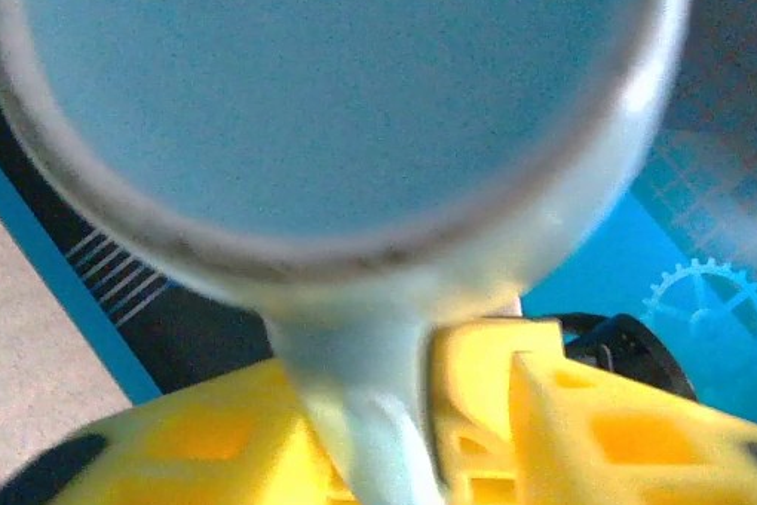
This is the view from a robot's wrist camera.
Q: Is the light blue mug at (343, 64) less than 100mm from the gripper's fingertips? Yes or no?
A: yes
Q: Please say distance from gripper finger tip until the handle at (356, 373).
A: 28mm, roughly.
